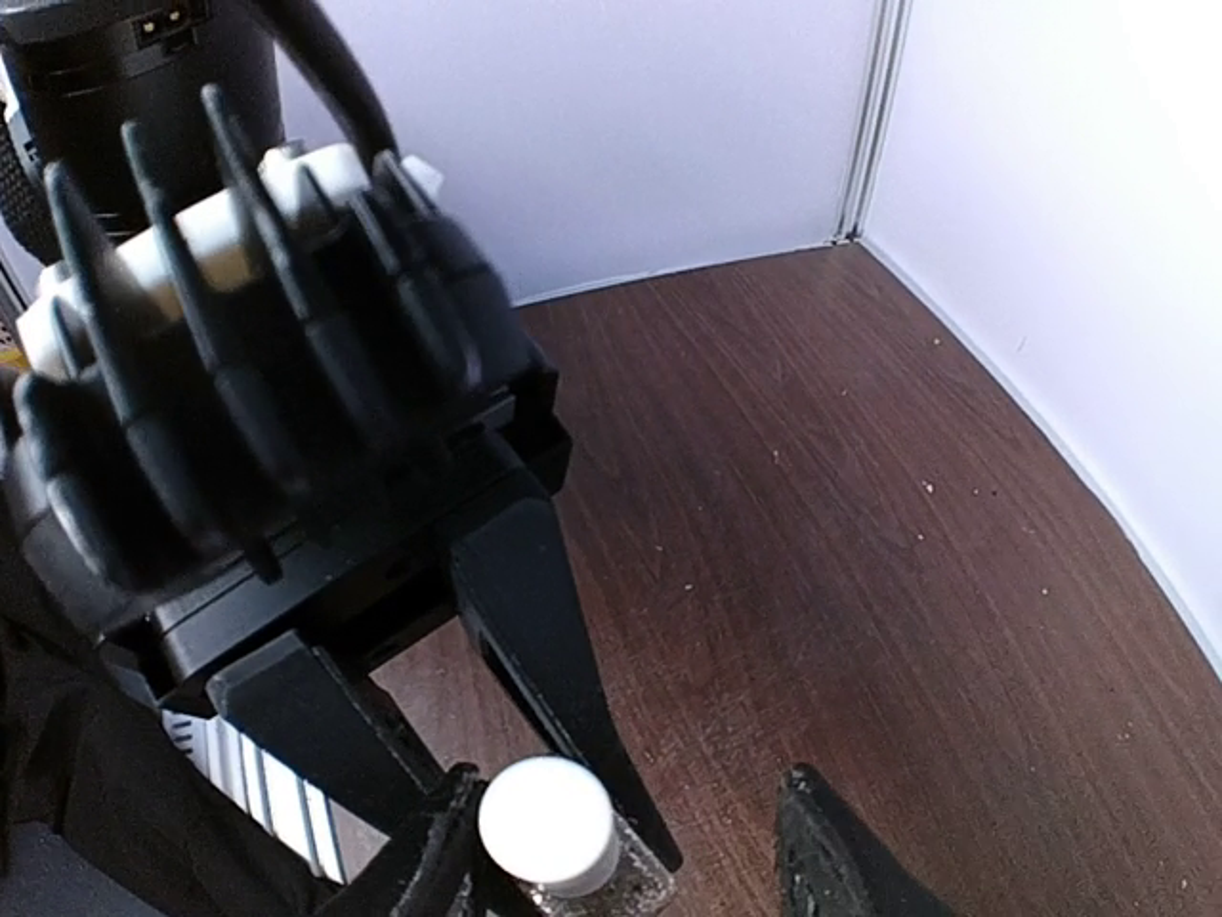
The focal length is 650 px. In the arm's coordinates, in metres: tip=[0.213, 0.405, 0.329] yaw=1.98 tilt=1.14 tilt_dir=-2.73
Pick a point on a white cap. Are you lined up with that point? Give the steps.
White cap: pixel (545, 812)
Going straight down, the gripper lands at: (630, 812)
Error right in the picture ≈ -0.009 m
Error up in the picture ≈ -0.007 m
Picture right, in the arm's axes = (cos(yaw), sin(yaw)) = (cos(1.98), sin(1.98)) = (-0.398, 0.917)
Picture up, in the arm's axes = (-sin(yaw), cos(yaw)) = (-0.917, -0.398)
Move = error right * picture right + error up * picture up = -0.009 * (-0.398, 0.917) + (-0.007) * (-0.917, -0.398) = (0.010, -0.005) m
Target = tip + move = (0.213, 0.405) + (0.010, -0.005) = (0.223, 0.400) m
Length of the move = sqrt(0.010^2 + (-0.005)^2) = 0.011 m
Lined up (within 0.02 m)? 0.011 < 0.02, so yes
